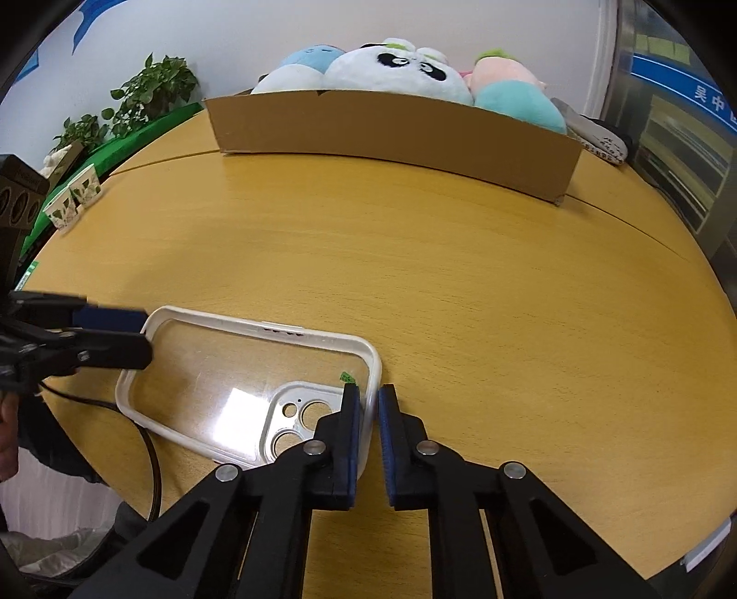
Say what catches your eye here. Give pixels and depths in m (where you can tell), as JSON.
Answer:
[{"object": "clear phone case", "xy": [240, 391]}, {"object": "cardboard box", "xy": [392, 124], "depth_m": 0.233}]

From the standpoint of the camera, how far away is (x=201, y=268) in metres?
0.184

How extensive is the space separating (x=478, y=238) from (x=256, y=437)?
19.7 centimetres

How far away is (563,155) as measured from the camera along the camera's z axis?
0.624ft

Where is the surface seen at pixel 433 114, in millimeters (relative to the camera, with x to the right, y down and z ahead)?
(65, -192, 211)

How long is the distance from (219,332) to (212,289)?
0.127ft

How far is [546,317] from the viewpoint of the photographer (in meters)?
0.156

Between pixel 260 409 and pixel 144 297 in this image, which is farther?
pixel 144 297

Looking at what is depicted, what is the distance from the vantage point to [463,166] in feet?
0.814

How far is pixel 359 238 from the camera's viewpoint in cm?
19.6

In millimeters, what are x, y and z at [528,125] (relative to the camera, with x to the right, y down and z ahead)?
(152, -178, 183)

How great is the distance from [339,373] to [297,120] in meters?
0.278

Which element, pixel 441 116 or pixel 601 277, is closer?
pixel 601 277

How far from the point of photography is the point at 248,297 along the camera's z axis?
0.167 metres

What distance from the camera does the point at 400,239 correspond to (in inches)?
7.68

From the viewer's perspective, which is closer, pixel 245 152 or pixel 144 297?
pixel 144 297

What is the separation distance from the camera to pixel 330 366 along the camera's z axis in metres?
0.141

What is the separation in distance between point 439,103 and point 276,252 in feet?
0.658
